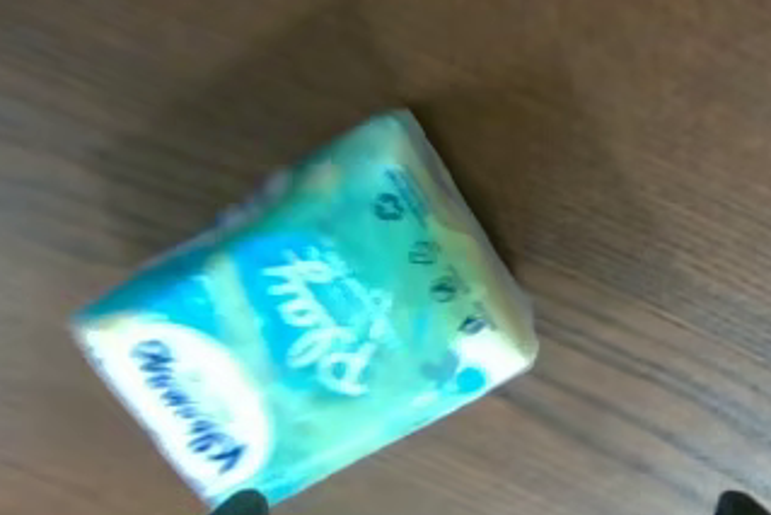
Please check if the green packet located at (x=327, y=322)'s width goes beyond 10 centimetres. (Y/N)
N

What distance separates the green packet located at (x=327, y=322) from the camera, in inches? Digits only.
5

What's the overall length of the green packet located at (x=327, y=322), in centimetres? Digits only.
7

